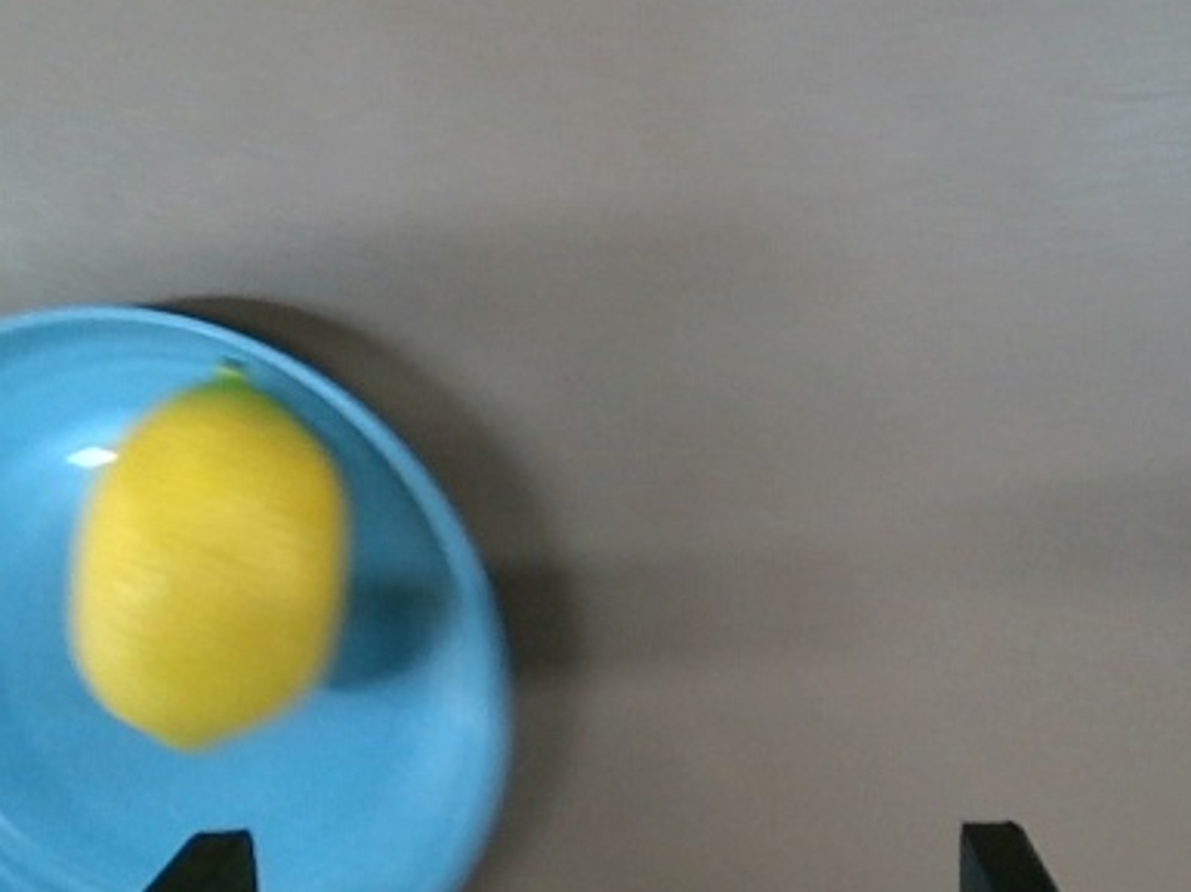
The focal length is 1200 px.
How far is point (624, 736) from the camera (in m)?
0.331
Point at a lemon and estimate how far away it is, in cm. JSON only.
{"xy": [208, 584], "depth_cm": 26.8}
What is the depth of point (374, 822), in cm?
33.1
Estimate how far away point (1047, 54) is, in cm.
28.7
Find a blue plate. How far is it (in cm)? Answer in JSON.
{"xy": [10, 810], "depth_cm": 33.8}
